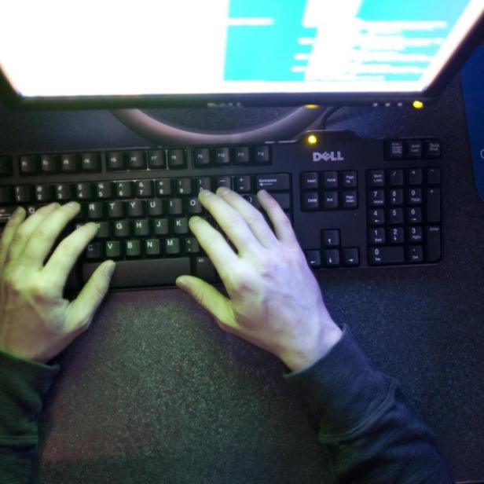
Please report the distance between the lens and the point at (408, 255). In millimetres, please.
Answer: Around 798 millimetres
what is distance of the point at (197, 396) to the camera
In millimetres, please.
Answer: Around 799 millimetres
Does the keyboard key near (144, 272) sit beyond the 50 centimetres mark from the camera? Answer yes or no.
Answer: Yes
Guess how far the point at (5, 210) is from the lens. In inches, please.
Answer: Around 30 inches
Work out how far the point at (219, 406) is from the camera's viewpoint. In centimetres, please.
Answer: Around 80 centimetres
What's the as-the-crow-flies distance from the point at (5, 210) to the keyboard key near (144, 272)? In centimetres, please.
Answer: Around 15 centimetres
